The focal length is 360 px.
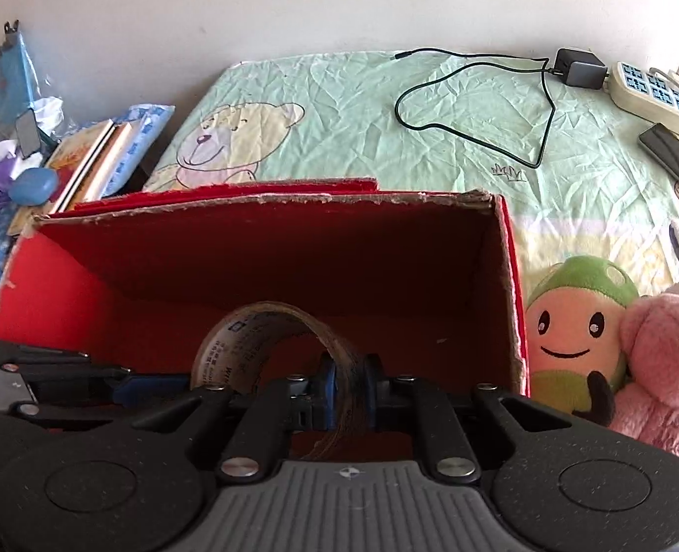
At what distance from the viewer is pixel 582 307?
16.5 cm

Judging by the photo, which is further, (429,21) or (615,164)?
(429,21)

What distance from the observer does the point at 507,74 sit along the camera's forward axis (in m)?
0.381

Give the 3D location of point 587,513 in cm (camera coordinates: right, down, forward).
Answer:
(3.9, 3.8, 3.9)

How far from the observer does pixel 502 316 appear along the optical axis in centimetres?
12.1

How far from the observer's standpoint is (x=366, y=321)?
24.9cm

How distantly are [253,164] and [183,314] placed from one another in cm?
16.9

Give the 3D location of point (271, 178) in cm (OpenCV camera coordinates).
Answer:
(-6.6, -9.4, 34.2)

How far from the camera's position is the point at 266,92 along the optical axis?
42.9cm

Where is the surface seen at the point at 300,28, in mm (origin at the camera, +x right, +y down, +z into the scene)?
(-58, -349, 434)

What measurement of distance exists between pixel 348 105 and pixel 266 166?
12.2 centimetres

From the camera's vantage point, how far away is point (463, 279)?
191 millimetres

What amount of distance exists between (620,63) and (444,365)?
1.564 ft

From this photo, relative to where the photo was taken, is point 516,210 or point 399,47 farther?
point 399,47

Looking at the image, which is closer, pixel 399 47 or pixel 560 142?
pixel 560 142

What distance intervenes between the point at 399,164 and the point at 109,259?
257 millimetres

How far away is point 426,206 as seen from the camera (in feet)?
0.472

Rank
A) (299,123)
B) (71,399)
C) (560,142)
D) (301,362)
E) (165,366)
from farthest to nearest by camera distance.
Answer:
(299,123) > (560,142) > (165,366) > (301,362) > (71,399)

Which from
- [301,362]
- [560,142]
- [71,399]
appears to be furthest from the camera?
[560,142]

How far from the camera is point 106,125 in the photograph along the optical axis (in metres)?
0.446

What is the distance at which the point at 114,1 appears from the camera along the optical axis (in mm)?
379

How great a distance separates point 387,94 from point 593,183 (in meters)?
0.248

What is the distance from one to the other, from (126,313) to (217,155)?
19.7 cm
